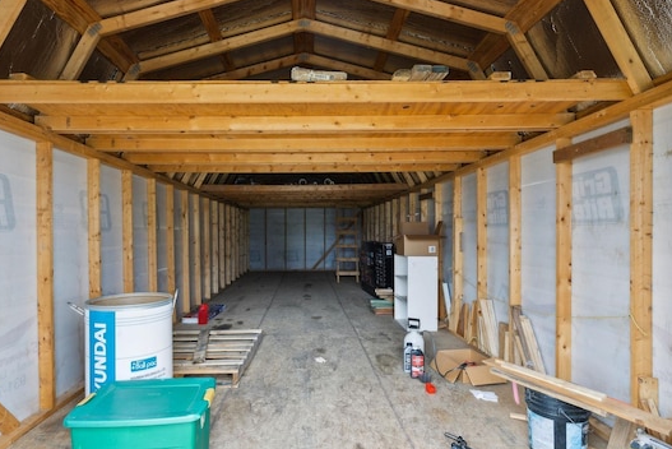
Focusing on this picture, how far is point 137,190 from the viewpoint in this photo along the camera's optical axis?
4.45 m

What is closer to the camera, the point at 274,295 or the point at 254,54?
the point at 254,54

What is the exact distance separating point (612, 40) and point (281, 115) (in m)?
2.16

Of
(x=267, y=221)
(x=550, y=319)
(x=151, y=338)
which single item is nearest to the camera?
(x=151, y=338)

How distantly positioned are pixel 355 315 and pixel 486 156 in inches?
132

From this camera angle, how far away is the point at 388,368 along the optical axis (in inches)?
154

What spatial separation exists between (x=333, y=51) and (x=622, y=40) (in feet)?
10.2

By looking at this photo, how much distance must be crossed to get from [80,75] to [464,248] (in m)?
4.65

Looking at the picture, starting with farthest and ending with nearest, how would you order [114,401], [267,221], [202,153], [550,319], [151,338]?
[267,221] → [202,153] → [550,319] → [151,338] → [114,401]

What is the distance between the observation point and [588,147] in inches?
110

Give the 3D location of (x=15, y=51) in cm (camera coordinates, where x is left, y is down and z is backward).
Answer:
(218, -117, -243)

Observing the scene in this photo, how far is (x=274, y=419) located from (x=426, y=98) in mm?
2554

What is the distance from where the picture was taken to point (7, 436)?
2284mm

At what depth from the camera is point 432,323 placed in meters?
5.28

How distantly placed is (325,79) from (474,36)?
6.33 ft

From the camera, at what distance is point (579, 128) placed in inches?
117

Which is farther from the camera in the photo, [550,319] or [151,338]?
[550,319]

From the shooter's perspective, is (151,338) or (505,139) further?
(505,139)

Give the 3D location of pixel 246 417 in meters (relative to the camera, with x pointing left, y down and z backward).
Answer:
(0.70, 1.51, -2.78)

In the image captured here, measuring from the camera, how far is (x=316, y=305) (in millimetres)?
7172

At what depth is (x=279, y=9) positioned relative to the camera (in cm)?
383

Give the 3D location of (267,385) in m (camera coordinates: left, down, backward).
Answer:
(0.66, 1.53, -3.40)

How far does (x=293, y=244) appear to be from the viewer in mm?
13094
